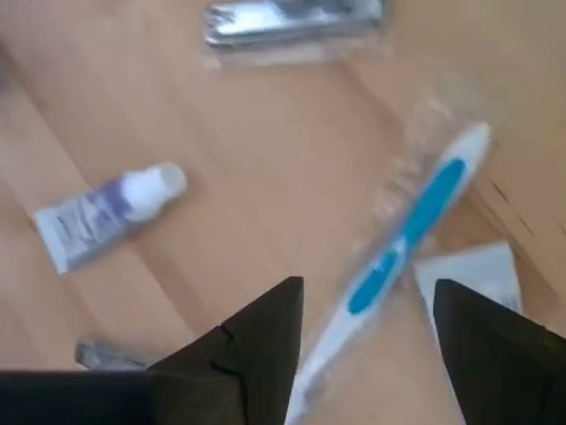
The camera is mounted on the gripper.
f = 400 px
Facing the camera, which way do I nudge the small toothpaste tube at [110, 212] so it gets nearer the folded white packet at [471, 274], my right or left? -> left
Were the wrist camera rolled upside down about its lens axis, would the small toothpaste tube at [110, 212] show up to the left or right of the folded white packet at [471, 274]? -> right
